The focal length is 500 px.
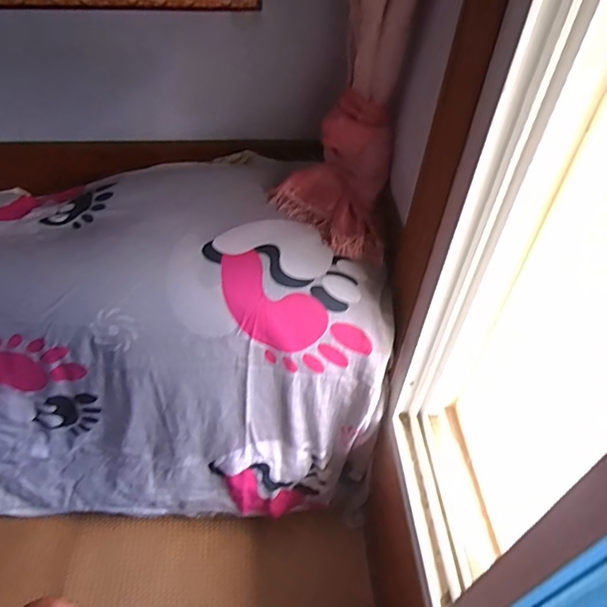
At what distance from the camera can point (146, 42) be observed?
3.479ft

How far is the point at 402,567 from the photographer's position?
1279 millimetres

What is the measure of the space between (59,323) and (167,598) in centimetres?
71.4

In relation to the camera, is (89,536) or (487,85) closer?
(487,85)

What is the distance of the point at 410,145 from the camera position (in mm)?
1033

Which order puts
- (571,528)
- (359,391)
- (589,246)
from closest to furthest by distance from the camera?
(571,528), (359,391), (589,246)

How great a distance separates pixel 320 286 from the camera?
3.228 feet

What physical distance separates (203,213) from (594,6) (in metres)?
0.738

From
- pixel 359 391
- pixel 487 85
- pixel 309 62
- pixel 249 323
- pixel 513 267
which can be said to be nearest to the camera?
pixel 487 85

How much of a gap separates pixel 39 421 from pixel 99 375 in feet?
0.750

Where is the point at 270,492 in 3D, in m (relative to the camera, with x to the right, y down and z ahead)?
(-0.081, 0.457, 1.228)

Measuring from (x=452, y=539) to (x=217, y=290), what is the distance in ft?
2.153

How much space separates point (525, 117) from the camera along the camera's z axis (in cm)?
65.0

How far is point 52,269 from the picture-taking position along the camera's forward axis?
101.6 centimetres

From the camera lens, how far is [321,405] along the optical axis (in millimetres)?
1095

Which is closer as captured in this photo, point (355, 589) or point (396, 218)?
point (396, 218)

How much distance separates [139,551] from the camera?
4.151ft

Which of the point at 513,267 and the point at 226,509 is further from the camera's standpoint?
the point at 226,509

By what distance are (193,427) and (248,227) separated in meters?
0.462

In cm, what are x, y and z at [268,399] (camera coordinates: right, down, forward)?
(-7.8, 20.5, 108.0)

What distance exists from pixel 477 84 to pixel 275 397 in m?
0.702

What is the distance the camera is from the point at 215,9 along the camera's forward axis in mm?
1008

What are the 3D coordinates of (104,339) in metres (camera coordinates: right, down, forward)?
(-0.395, 0.071, 0.976)
